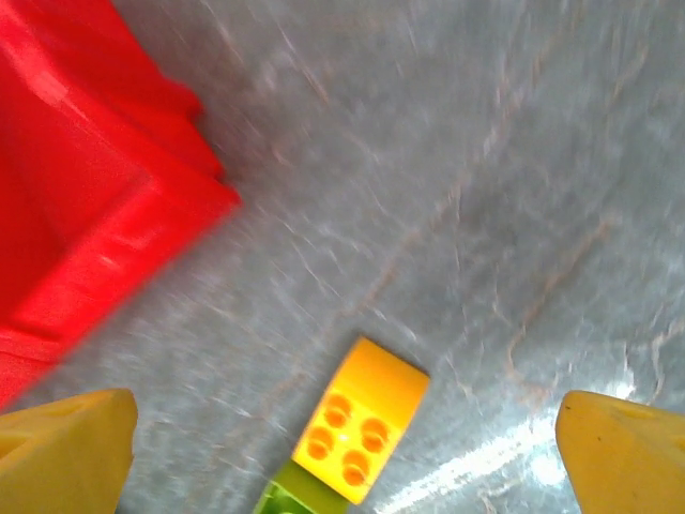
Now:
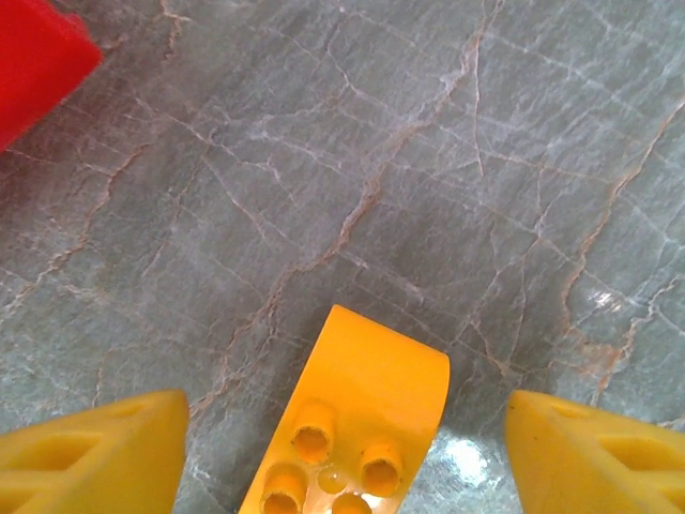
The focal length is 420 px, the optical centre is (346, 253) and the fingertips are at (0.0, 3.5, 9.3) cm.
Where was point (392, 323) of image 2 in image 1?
[397, 353]
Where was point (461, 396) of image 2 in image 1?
[438, 405]
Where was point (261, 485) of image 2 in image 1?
[308, 435]
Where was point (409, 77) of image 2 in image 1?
[415, 202]
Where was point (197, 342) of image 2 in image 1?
[282, 349]
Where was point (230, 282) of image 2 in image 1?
[303, 316]
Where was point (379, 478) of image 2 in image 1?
[372, 442]
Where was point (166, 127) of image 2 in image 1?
[272, 223]
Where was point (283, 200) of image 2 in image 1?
[335, 271]
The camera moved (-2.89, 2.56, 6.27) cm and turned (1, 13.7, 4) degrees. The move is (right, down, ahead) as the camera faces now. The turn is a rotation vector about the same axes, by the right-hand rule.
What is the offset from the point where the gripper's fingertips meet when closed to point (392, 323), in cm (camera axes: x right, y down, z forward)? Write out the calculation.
Match in image 1: (397, 353)
Lens distortion: small
Corrected for the turn = (397, 353) rotated by (-1, -13.7, -4) degrees = (303, 360)
Disparity in x = 303 − 392 = -89 px
Pixels from centre = 303 − 346 = -43 px
Depth = (focal length × move right − pixels from centre × move ahead) / disparity = (420 × (-2.89) − (-43) × 6.27) / (-89) = (-1213.8 − (-269.61)) / (-89) = -944.19 / (-89) = 10.6 cm
Right of the camera = (x − centre x) × depth / focal length = (392 − 346) × 10.6 / 420 = 1.2 cm
Down from the camera = (y − centre y) × depth / focal length = (323 − 253) × 10.6 / 420 = 1.8 cm
Offset = (right, down, depth) − fingertips = (1.2, 1.8, 10.6) − (0.0, 3.5, 9.3) = (1.2, -1.7, 1.3) cm
Is that point where the fingertips would close? no
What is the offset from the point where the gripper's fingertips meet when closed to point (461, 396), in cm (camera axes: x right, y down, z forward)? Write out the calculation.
Match in image 1: (438, 405)
Lens distortion: small
Corrected for the turn = (438, 405) rotated by (-1, -13.7, -4) degrees = (347, 406)
Disparity in x = 347 − 461 = -114 px
Pixels from centre = 347 − 346 = 1 px
Depth = (focal length × move right − pixels from centre × move ahead) / disparity = (420 × (-2.89) − 1 × 6.27) / (-114) = (-1213.8 − 6.27) / (-114) = -1220.07 / (-114) = 10.7 cm
Right of the camera = (x − centre x) × depth / focal length = (461 − 346) × 10.7 / 420 = 2.9 cm
Down from the camera = (y − centre y) × depth / focal length = (396 − 253) × 10.7 / 420 = 3.6 cm
Offset = (right, down, depth) − fingertips = (2.9, 3.6, 10.7) − (0.0, 3.5, 9.3) = (2.9, 0.1, 1.4) cm
Is that point where the fingertips would close? maybe
